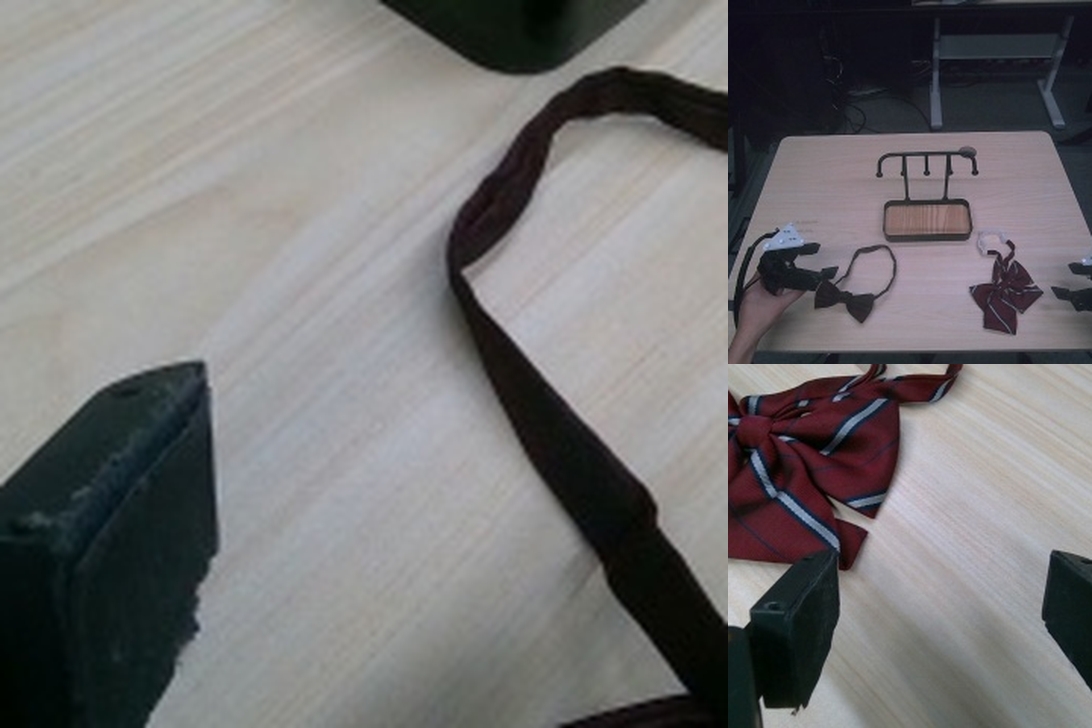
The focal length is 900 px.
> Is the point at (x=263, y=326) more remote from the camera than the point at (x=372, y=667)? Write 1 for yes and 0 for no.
1
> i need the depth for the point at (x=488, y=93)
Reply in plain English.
The camera is 215 mm from the point at (x=488, y=93).
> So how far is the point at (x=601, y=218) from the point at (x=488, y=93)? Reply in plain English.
Close to 44 mm.
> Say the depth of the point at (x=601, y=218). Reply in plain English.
It's roughly 195 mm from the lens.
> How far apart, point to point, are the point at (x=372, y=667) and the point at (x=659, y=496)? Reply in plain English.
I get 60 mm.
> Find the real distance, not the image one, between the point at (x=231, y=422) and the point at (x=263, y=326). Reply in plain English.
About 22 mm.
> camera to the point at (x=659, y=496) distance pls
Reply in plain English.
161 mm or so.
